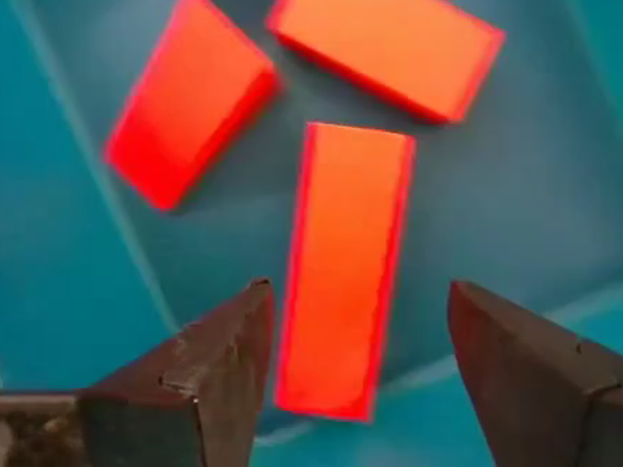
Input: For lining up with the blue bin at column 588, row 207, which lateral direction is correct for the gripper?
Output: Right
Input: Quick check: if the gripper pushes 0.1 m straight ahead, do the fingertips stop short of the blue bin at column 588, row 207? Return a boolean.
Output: False
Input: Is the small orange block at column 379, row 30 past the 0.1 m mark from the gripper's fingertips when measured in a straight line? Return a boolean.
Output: False
